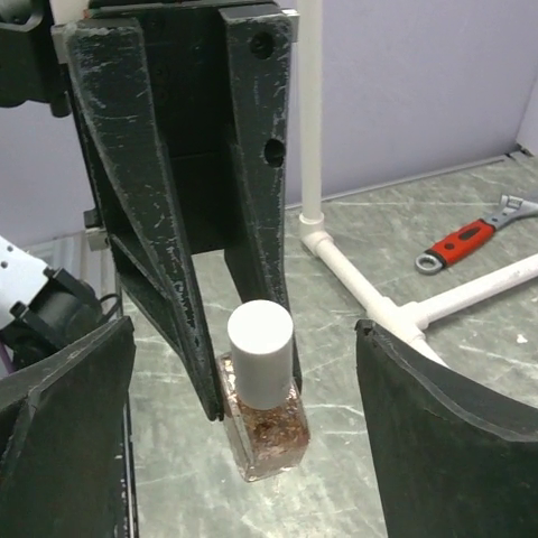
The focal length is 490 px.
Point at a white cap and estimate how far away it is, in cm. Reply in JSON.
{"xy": [259, 322], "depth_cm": 11.6}
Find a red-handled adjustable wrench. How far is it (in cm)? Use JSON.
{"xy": [460, 243], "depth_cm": 63.9}
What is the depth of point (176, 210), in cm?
15.3
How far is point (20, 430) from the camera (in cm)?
8.1
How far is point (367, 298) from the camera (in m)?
0.568
